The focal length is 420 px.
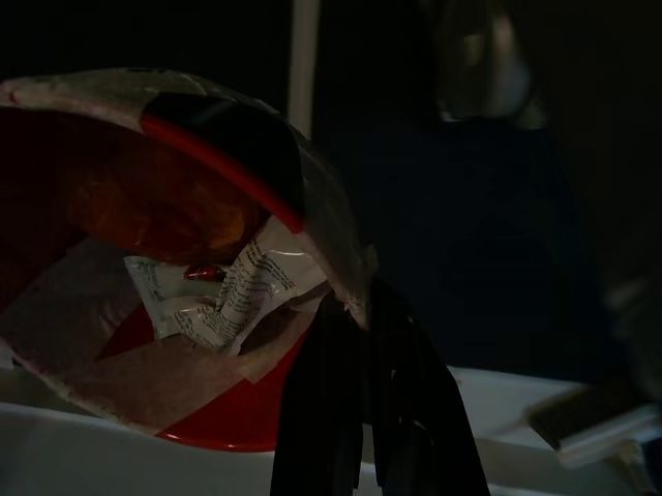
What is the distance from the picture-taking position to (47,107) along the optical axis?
7.3 centimetres

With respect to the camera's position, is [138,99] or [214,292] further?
[214,292]

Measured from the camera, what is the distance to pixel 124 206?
0.13 m

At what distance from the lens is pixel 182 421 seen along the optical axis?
5.41 inches

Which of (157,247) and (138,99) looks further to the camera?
(157,247)

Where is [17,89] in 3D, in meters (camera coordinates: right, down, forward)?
(-0.055, -0.027, 0.072)

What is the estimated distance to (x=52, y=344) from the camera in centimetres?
13.3

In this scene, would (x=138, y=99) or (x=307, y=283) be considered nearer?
(x=138, y=99)

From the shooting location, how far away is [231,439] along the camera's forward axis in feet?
0.44

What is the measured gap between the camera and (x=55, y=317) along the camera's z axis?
137mm

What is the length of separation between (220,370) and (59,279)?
0.06 m

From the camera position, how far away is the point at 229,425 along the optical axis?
137 mm

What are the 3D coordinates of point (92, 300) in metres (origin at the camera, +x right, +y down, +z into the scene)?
(-0.086, 0.019, 0.149)

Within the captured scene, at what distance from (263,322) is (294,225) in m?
0.10

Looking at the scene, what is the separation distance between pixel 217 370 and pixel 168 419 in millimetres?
22

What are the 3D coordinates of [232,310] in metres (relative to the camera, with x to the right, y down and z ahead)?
(-0.034, 0.021, 0.138)

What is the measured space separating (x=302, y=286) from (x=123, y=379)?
71mm

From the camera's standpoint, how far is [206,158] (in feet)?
0.22

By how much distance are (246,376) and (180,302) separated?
35 mm

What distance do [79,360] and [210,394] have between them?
0.145 feet

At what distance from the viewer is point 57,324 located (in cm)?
13.7
